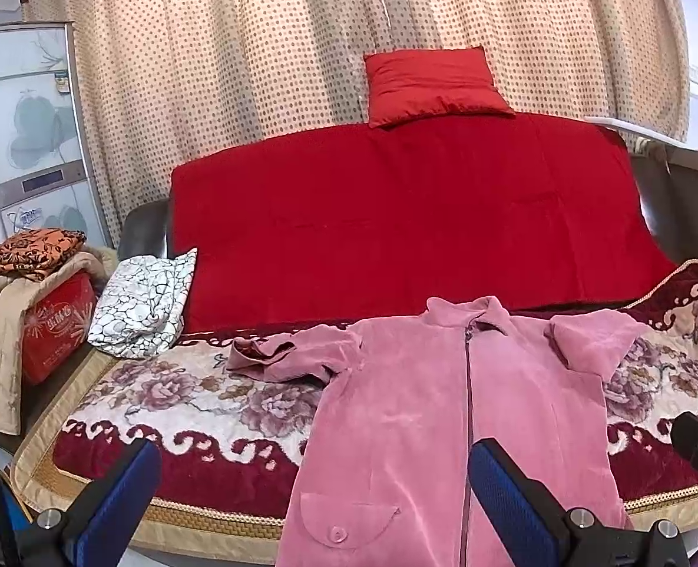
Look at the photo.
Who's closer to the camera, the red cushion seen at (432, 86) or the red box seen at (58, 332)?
The red box.
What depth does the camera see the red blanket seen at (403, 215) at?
Approximately 85.7 cm.
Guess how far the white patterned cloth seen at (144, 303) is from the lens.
Approximately 77.6 cm.
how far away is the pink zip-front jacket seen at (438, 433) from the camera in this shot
Approximately 41.2 cm.
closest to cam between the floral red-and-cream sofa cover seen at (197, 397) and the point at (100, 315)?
The floral red-and-cream sofa cover seen at (197, 397).
